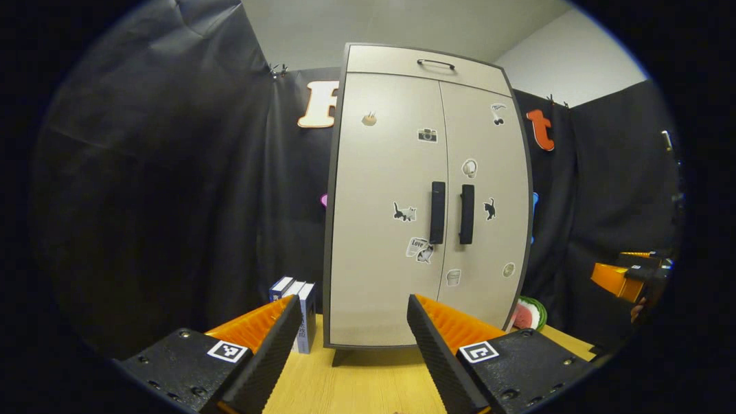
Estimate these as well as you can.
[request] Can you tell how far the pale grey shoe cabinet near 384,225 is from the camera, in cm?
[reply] The camera is 47cm from the pale grey shoe cabinet near 384,225.
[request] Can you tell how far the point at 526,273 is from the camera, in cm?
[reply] The camera is 87cm from the point at 526,273.
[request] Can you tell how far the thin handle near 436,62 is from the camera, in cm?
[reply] The camera is 49cm from the thin handle near 436,62.
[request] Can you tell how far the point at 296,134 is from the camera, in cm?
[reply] The camera is 90cm from the point at 296,134.
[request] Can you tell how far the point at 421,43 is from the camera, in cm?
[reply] The camera is 157cm from the point at 421,43.
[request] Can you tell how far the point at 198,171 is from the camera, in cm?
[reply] The camera is 49cm from the point at 198,171.
